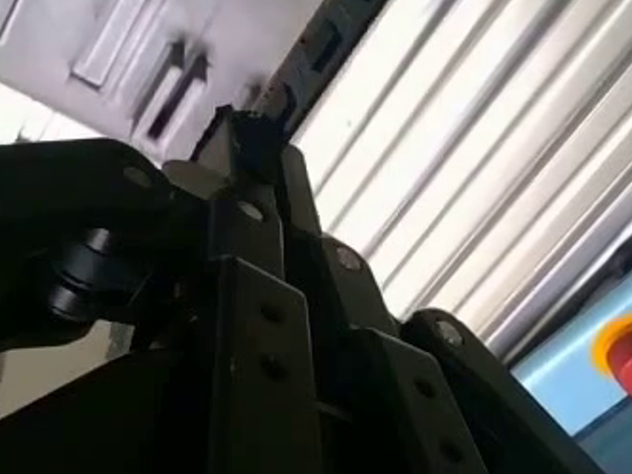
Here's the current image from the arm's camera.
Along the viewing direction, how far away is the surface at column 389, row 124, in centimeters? 32.4 cm
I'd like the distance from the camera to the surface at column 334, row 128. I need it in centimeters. 32.2 cm
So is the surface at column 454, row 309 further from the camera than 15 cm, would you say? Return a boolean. true
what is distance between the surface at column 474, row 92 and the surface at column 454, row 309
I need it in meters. 0.110 m
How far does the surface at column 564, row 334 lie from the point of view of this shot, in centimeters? 36.0 cm
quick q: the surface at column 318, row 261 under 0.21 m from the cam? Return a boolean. true
